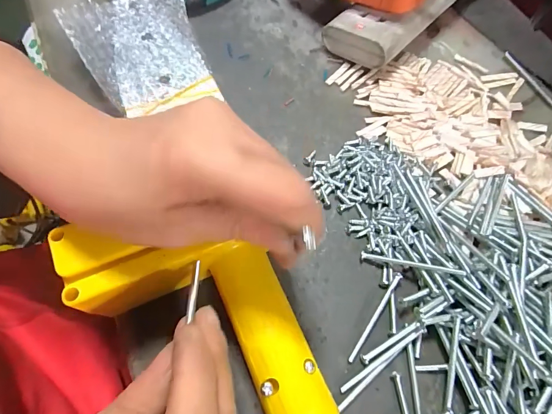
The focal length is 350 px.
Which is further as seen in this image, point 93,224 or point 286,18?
point 286,18

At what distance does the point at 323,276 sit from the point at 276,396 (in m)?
0.084

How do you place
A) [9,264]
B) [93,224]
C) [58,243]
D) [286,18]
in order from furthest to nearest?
1. [9,264]
2. [286,18]
3. [58,243]
4. [93,224]

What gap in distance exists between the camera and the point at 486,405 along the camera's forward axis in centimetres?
18.9

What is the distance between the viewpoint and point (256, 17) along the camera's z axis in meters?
0.332

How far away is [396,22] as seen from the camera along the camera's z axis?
0.282 meters

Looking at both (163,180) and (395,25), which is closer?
(163,180)

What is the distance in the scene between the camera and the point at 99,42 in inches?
10.31

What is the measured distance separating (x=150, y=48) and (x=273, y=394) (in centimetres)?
24.7

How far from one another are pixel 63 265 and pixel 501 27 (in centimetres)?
40.5

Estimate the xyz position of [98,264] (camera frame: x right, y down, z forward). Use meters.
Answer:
(-0.088, 0.028, 0.176)

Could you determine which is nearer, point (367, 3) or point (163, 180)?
point (163, 180)

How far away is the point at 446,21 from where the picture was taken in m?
0.335

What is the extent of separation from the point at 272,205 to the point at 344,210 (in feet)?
0.425

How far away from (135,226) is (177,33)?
188mm

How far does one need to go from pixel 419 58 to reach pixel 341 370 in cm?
26.3

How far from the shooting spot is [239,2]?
0.339 meters

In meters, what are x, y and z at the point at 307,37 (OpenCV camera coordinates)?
(0.029, -0.154, 0.322)

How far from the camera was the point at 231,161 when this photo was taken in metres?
0.132

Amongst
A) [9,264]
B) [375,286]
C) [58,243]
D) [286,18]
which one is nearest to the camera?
[58,243]

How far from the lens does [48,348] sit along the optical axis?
293 millimetres

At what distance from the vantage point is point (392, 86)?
29.1cm

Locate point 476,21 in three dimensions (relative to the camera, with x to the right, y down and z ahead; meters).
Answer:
(0.189, -0.174, 0.334)
